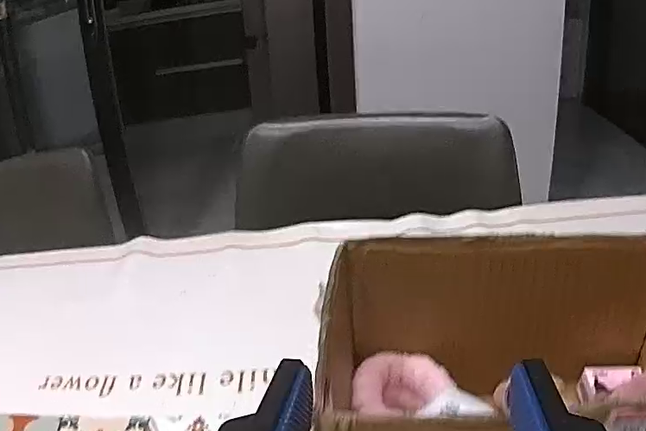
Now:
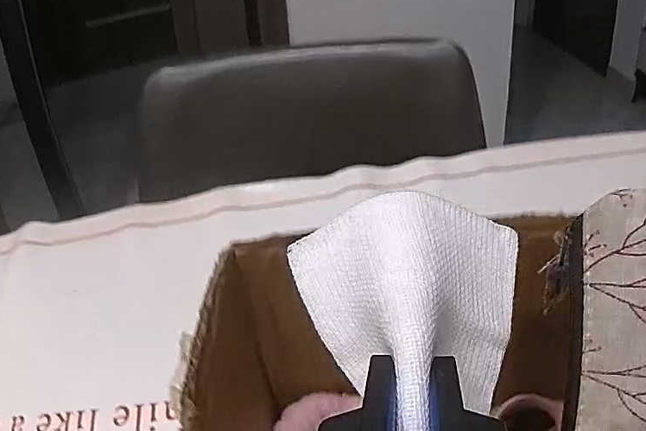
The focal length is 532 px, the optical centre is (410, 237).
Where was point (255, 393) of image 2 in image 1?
[345, 348]
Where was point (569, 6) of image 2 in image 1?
[616, 79]
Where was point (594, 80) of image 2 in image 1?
[638, 152]
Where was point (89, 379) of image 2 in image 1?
[196, 352]
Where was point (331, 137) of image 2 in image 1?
[396, 190]
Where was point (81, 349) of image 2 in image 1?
[192, 332]
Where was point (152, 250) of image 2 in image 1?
[249, 265]
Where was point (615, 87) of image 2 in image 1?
out of view
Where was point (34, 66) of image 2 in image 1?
[117, 106]
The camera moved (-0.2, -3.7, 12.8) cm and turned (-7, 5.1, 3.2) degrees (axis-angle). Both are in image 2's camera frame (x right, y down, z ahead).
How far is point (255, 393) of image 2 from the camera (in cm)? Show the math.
Match in image 1: (345, 348)
Lens distortion: too large to triangulate
Depth by eye ≈ 21.2 cm
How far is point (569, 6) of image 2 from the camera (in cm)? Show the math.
Match in image 1: (616, 79)
Lens distortion: too large to triangulate
Depth by eye ≈ 292.4 cm
